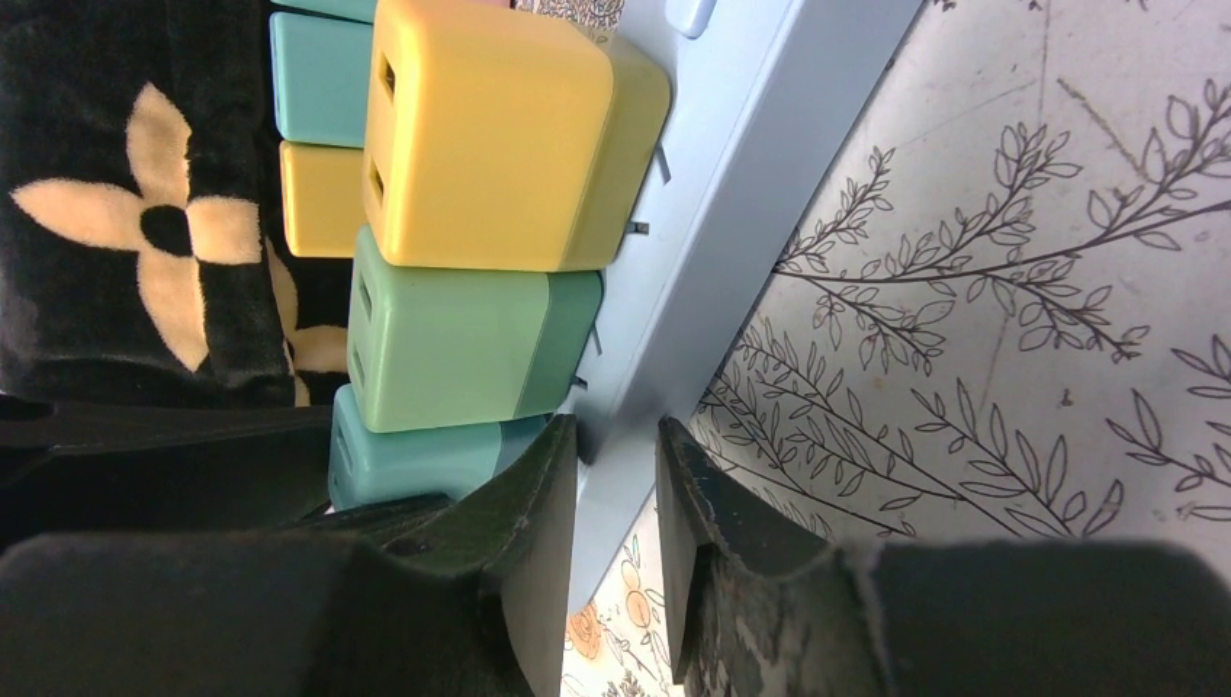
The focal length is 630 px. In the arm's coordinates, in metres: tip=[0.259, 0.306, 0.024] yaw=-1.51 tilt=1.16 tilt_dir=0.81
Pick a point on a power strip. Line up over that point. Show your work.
Power strip: pixel (775, 71)
Where the gripper would land: (618, 432)
Gap right in the image ≈ 0.054 m
Gap up in the image ≈ 0.067 m
Image right, in the arm's axes = (cos(yaw), sin(yaw)) = (cos(-1.51), sin(-1.51)) = (0.061, -0.998)
Image up, in the arm's axes = (-sin(yaw), cos(yaw)) = (0.998, 0.061)
Move = gap right · image right + gap up · image up = 0.054 · (0.061, -0.998) + 0.067 · (0.998, 0.061) = (0.070, -0.050) m
Target = tip + move = (0.259, 0.306) + (0.070, -0.050) = (0.329, 0.256) m
Distance to move = √(0.070² + (-0.050)²) = 0.086 m
Lined up before the move (within 0.02 m)? 0.086 ≥ 0.02, so no
